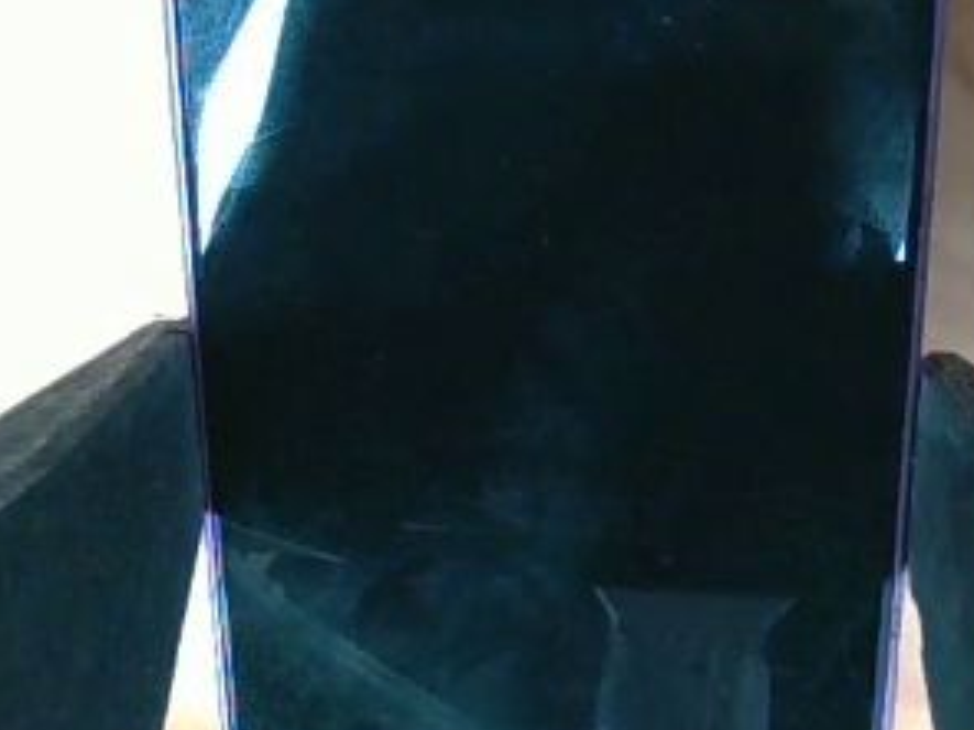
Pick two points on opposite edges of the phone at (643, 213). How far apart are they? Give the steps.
Actual size ≈ 7.0 cm
Edges: (189, 213), (926, 213)
Size in pixels = 926 − 189 = 737 px
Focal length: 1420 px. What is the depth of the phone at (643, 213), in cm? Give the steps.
Depth = focal length × actual size / size in pixels = 1420 × 7.0 / 737 = 13.5 cm
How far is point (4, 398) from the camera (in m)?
0.16
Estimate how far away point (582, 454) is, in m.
0.14
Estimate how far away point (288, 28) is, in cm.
12.9
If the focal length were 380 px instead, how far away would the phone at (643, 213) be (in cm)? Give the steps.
Depth = focal length × actual size / size in pixels = 380 × 7.0 / 737 = 3.6 cm
